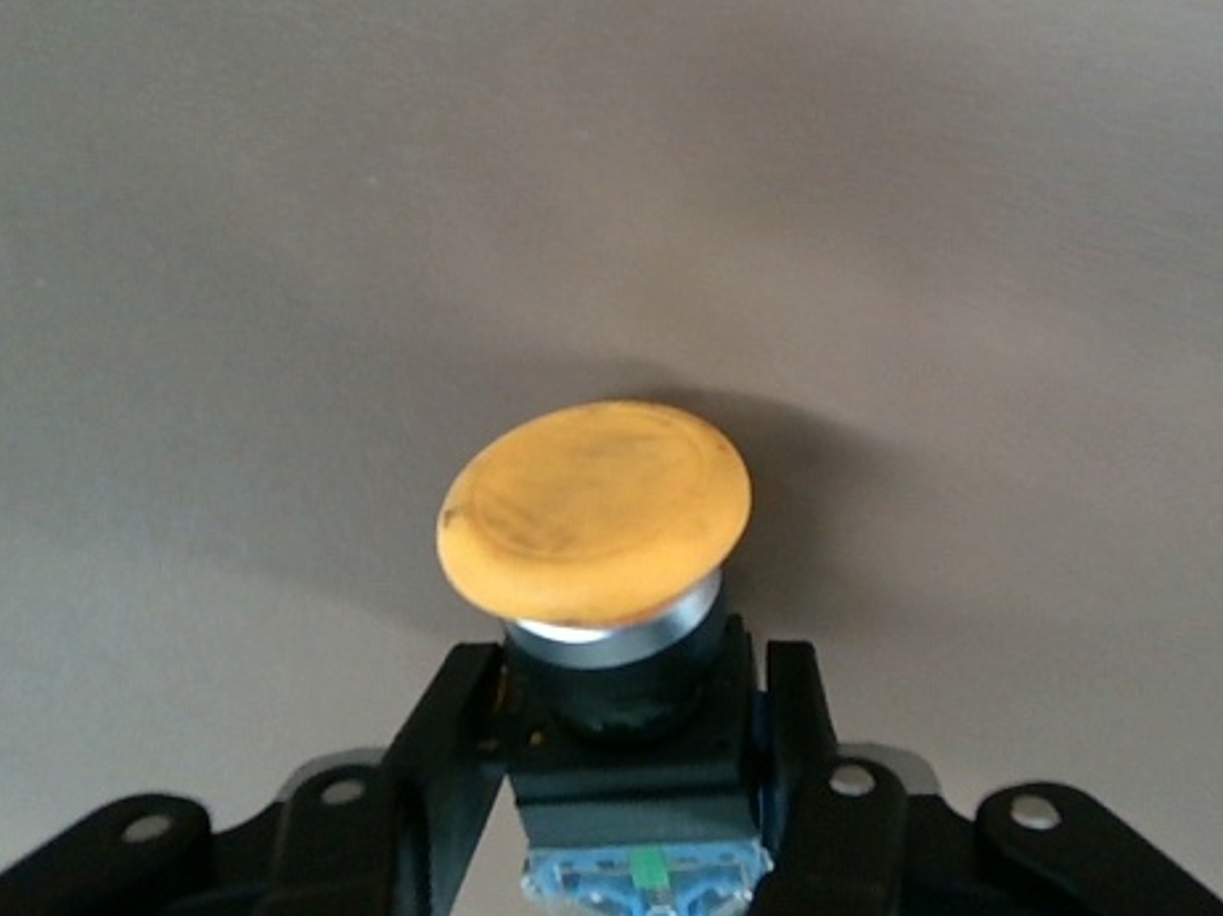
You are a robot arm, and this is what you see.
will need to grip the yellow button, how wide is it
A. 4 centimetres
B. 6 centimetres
A

